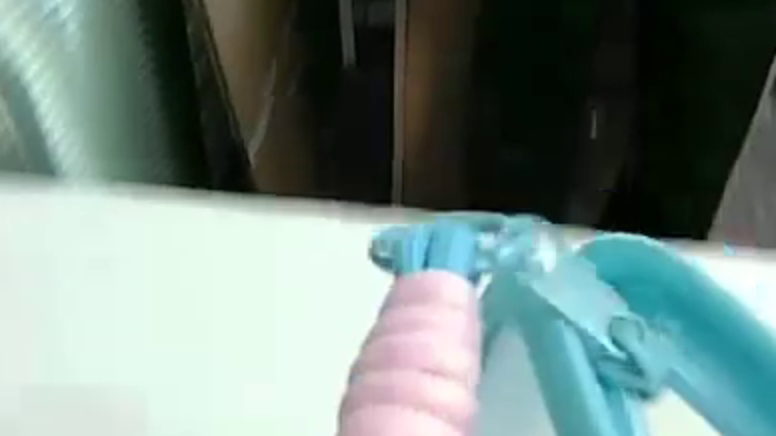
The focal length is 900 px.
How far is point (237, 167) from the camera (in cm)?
159.2
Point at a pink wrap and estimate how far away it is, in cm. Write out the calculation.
Location: (409, 397)
Edge pixels: (343, 403), (468, 431)
Size in pixels = √((468 − 343)² + (431 − 403)²) = 128 px
True size ≈ 1.8 cm
Depth = focal length × true size / size in pixels = 900 × 1.8 / 128 = 12.7 cm
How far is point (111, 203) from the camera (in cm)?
59.6
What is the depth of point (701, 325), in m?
0.137
